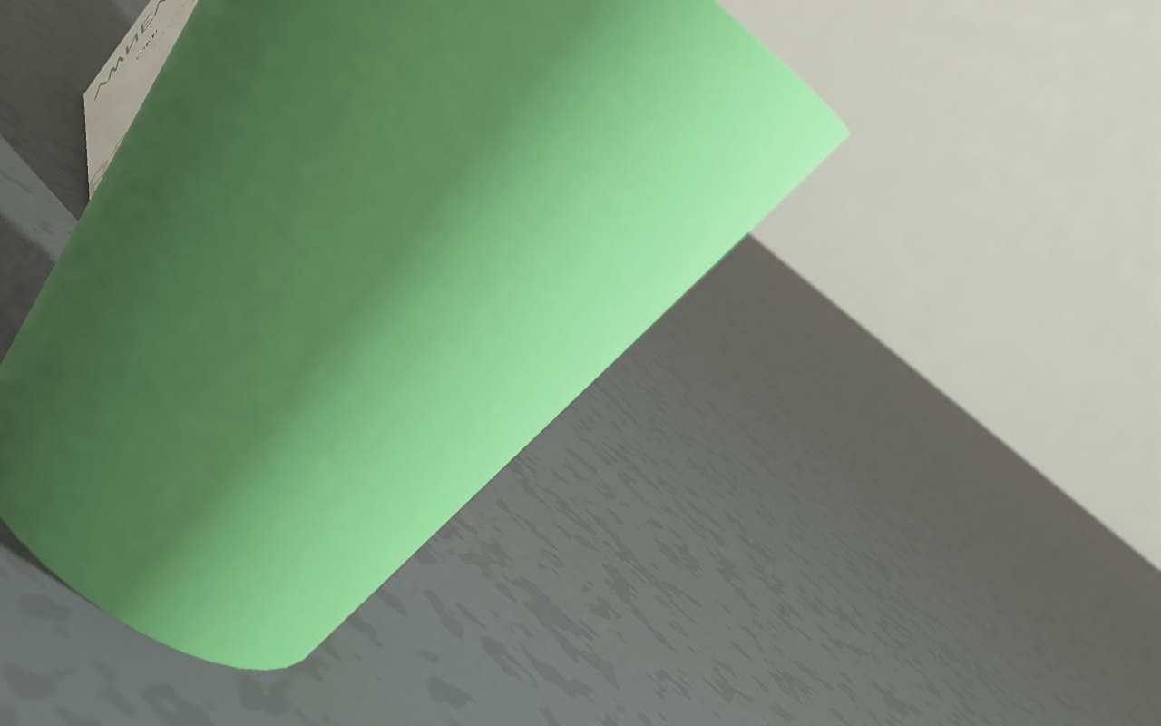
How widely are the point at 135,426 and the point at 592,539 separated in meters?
0.190

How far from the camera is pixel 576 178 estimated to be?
0.535 ft

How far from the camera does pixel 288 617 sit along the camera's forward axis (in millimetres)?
189

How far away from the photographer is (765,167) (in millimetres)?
174

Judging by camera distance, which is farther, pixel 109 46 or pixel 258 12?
pixel 109 46

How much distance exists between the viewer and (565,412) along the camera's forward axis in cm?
44.7

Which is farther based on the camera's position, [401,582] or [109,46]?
[109,46]

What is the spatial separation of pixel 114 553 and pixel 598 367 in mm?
63

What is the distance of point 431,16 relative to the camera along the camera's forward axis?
0.516 feet

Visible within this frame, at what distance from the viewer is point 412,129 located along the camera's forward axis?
0.525 ft

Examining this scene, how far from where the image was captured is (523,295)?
0.557 feet

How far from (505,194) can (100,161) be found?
0.598 ft

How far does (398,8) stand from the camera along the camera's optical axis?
0.158 metres

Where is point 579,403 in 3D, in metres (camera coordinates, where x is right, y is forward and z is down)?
(0.000, 0.472, 0.013)

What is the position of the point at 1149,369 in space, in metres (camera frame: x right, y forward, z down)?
(1.051, 2.764, 0.013)

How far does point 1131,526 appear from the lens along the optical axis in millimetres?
2781

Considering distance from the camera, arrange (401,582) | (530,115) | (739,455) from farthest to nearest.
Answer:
1. (739,455)
2. (401,582)
3. (530,115)

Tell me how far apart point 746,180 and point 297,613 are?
0.078m

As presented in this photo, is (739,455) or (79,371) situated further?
(739,455)

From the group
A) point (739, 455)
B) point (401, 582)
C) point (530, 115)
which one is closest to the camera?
point (530, 115)

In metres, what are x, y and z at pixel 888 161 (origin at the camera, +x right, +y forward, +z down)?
(0.586, 2.851, -0.383)

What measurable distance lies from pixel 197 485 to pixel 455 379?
0.107 ft

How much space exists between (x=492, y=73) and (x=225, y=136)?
33mm
